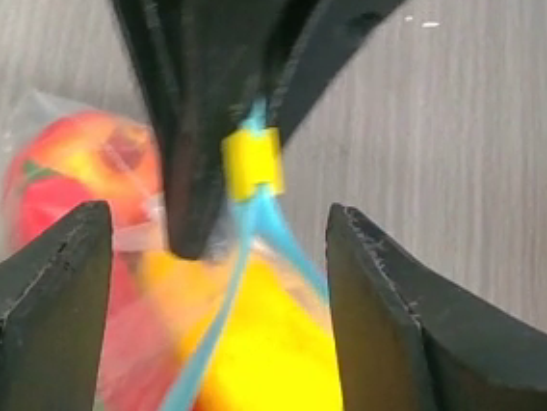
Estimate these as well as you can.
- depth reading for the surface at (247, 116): 16.3 centimeters
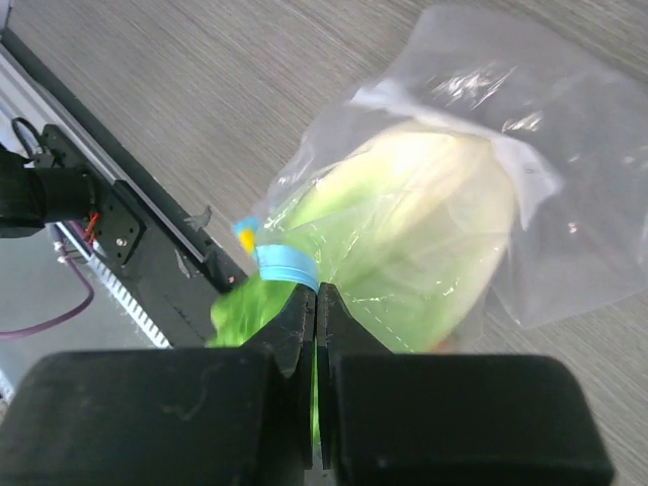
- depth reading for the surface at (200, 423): 3.0 centimeters
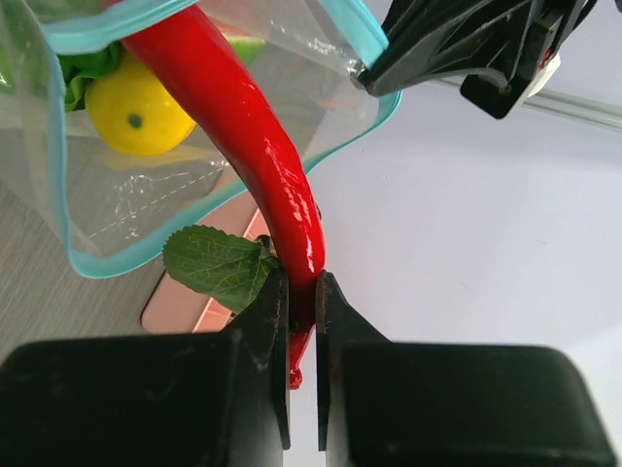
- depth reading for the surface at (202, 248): 14.3 centimeters
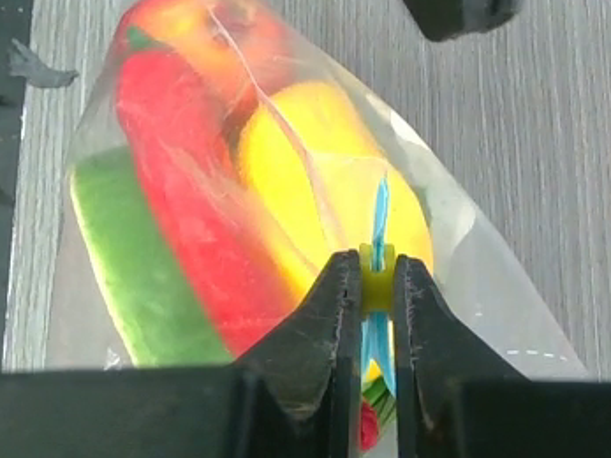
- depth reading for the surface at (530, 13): 42.5 centimeters
